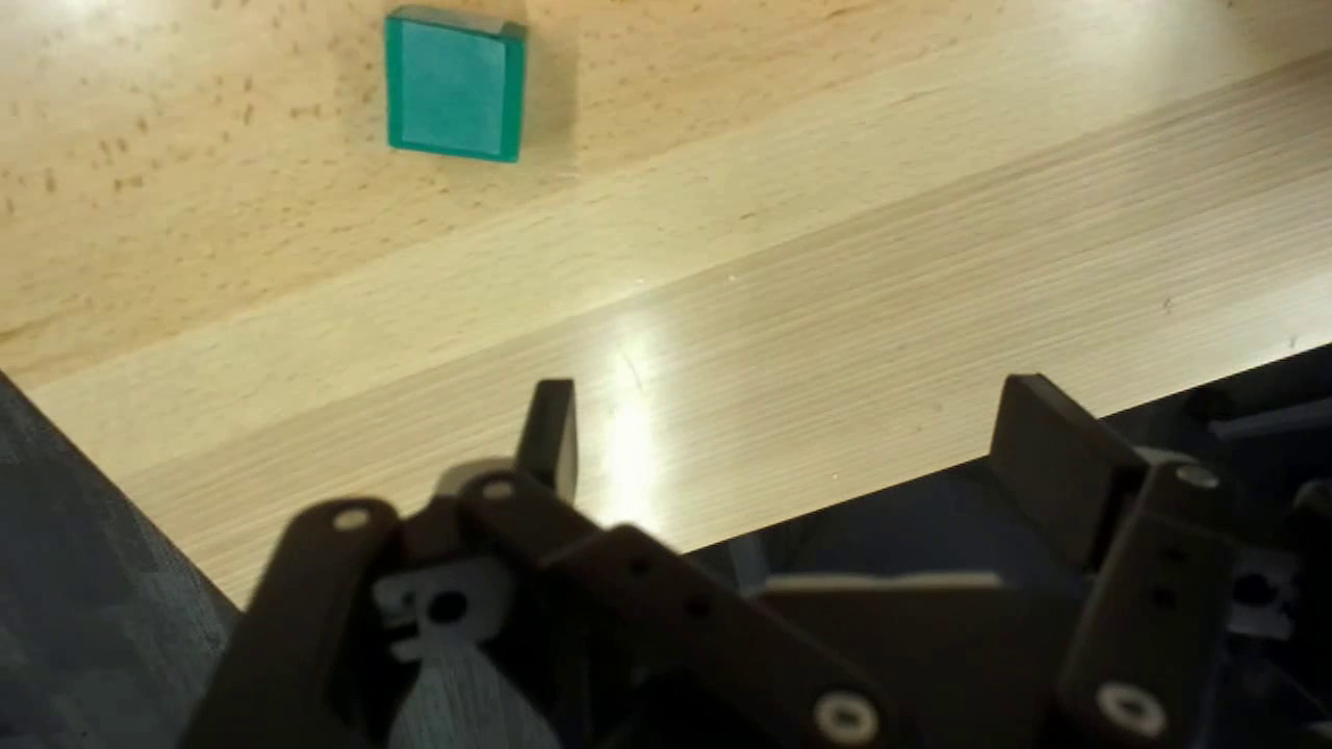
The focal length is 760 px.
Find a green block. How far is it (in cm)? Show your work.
Location: (455, 53)
Endpoints: (387, 80), (523, 87)
Span in pixels = √((523 − 387)² + (87 − 80)²) = 136 px
Real span ≈ 3.4 cm
Depth = focal length × real span / span in pixels = 760 × 3.4 / 136 = 19.0 cm
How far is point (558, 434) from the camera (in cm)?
13.0
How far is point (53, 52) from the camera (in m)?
0.20
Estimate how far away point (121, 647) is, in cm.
153.1
